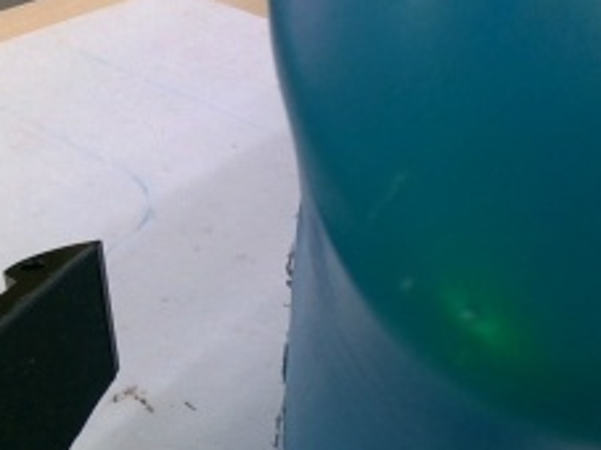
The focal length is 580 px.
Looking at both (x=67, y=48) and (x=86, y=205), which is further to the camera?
(x=67, y=48)

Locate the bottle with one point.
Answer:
[589,199]

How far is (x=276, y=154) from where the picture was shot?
0.294 m

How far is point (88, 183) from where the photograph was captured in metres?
0.269

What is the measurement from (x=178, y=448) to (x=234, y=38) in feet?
0.987

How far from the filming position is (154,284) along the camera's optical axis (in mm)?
223

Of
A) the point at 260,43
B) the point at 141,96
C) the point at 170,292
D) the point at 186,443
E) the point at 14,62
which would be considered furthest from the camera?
the point at 260,43

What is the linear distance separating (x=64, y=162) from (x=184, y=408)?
15.3 centimetres

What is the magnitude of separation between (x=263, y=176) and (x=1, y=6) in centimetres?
213.2

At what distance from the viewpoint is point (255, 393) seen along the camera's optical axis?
0.188 m

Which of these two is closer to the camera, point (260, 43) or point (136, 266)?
point (136, 266)

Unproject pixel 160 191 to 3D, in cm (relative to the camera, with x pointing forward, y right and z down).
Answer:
(26.7, -6.4, -1.5)

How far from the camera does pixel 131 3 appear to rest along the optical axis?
439 mm

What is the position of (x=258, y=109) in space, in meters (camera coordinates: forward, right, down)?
(0.330, -0.023, -0.065)

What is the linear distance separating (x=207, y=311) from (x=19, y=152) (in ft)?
0.466

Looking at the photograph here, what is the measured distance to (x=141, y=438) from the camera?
17.3 cm

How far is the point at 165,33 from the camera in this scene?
0.402 m

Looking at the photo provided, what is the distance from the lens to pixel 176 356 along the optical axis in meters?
0.197
